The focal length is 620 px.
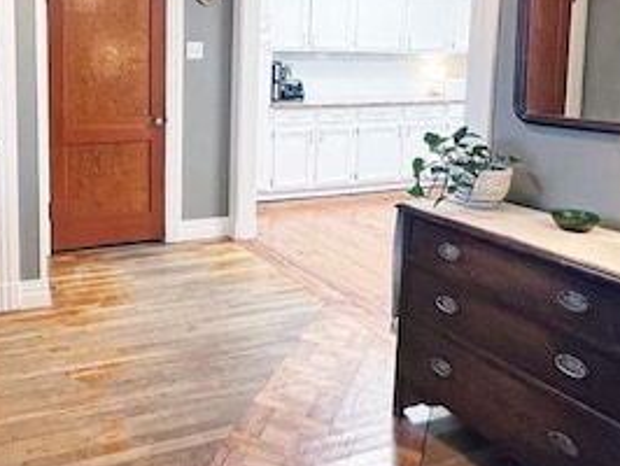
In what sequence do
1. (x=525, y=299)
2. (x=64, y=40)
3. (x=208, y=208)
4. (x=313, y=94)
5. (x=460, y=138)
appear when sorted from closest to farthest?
(x=525, y=299) < (x=460, y=138) < (x=64, y=40) < (x=208, y=208) < (x=313, y=94)

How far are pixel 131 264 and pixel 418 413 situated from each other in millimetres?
2092

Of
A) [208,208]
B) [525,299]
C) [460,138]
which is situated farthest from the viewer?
[208,208]

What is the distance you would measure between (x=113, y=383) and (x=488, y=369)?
4.75ft

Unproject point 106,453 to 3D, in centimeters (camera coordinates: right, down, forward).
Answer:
(-73, 76, 224)

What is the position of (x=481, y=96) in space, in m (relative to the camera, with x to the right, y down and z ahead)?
(0.65, -0.57, 2.63)

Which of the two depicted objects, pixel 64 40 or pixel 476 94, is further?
pixel 64 40

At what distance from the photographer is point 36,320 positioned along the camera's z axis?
10.3 feet

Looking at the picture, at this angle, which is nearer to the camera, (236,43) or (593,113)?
(593,113)

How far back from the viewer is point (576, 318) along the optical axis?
195 centimetres

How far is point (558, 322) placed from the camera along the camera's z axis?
79.1 inches

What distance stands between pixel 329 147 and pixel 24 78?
11.7ft

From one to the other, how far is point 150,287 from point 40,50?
154 cm

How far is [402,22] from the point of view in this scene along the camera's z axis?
21.9 feet

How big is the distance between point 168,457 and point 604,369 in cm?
136

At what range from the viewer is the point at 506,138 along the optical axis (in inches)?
101

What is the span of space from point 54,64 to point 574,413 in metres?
3.30

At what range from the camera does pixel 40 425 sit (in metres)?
2.33

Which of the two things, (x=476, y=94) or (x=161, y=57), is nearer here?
(x=476, y=94)

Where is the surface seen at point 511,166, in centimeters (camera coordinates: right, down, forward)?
(70, -27, 248)

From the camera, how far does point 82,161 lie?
4.05 meters

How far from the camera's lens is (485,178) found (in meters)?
2.41

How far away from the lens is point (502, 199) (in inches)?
97.9
